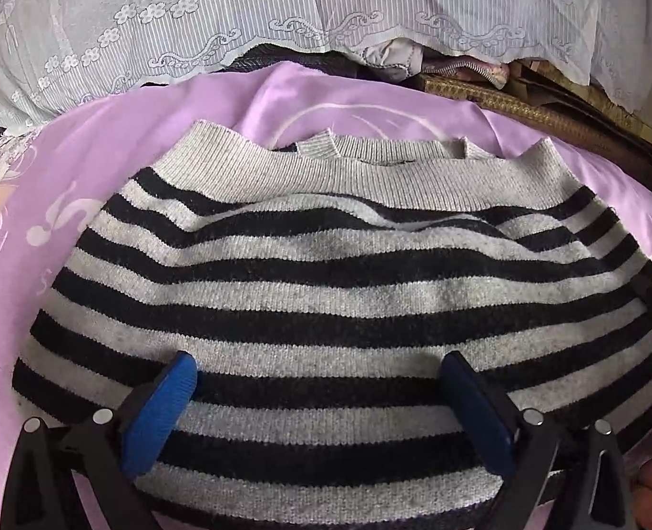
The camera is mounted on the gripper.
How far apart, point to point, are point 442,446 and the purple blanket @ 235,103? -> 13.9 inches
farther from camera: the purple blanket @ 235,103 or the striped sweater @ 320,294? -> the purple blanket
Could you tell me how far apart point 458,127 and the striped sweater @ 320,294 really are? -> 9.1 inches
